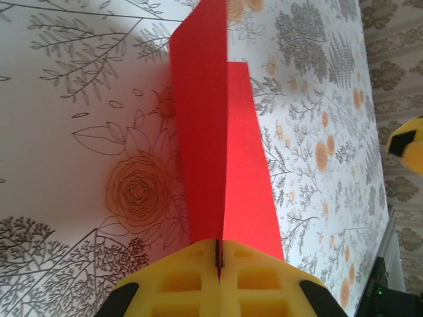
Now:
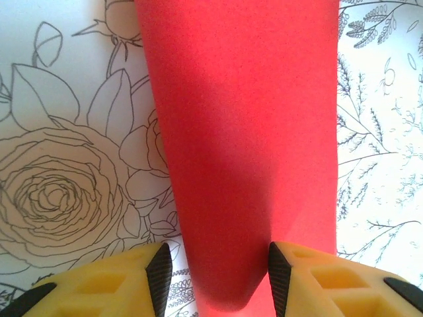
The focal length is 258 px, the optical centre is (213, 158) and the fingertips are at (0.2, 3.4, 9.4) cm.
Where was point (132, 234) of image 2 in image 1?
[172, 216]
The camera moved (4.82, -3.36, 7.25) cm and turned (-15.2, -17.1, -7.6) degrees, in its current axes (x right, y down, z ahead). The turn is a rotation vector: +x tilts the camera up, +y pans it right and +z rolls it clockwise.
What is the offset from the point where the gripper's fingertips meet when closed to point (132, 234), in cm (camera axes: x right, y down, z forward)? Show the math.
In image 1: (172, 216)
Lens distortion: small
Without the rotation = (172, 216) rotated by (15.2, 17.1, 7.6) degrees = (247, 146)
Disparity in x = 247 - 132 = 115 px
Pixels from centre = 247 - 213 = 34 px
Depth = (focal length * move right - pixels from centre * move ahead) / disparity = (258 * 4.82 - 34 * 7.25) / 115 = (1243.56 - 246.5) / 115 = 997.06 / 115 = 8.7 cm
Right of the camera = (x - centre x) * depth / focal length = (132 - 213) * 8.7 / 258 = -2.7 cm
Down from the camera = (y - centre y) * depth / focal length = (234 - 158) * 8.7 / 258 = 2.6 cm
Offset = (right, down, depth) - fingertips = (-2.7, 2.6, 8.7) - (0.2, 3.4, 9.4) = (-2.9, -0.8, -0.7) cm
Between the fingers? maybe
